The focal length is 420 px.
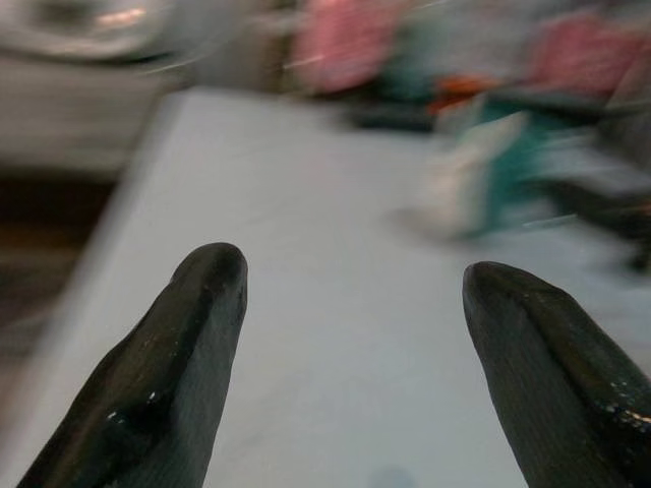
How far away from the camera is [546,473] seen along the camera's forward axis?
69mm

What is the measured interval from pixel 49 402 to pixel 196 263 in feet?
0.45

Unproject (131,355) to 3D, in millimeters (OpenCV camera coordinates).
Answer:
(-30, 18, 63)

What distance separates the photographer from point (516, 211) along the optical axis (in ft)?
1.12

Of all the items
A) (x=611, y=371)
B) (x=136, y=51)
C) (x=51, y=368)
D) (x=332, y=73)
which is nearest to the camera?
(x=611, y=371)

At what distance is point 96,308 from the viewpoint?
0.728ft

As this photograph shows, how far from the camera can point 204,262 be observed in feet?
0.28

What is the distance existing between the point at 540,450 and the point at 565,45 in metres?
0.99

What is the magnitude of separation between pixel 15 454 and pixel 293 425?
102mm

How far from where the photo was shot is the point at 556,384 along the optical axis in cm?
6.5

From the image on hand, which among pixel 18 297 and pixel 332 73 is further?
pixel 18 297

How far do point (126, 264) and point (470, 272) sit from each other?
22.9 centimetres

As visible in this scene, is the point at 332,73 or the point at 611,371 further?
the point at 332,73

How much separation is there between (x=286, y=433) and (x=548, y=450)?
0.13 meters

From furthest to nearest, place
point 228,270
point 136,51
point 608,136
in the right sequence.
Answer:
point 608,136, point 136,51, point 228,270

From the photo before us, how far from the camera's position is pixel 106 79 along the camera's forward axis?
0.77m

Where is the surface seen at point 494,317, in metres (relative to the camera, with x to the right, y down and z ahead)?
(0.035, 0.016, 0.086)

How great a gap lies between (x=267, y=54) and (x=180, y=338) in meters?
1.03

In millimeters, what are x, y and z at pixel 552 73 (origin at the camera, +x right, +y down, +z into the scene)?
(473, -353, 868)

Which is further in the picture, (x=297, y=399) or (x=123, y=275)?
(x=123, y=275)

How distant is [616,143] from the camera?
89.7 centimetres

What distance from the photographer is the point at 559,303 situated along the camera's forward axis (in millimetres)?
73

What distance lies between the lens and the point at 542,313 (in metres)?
0.07
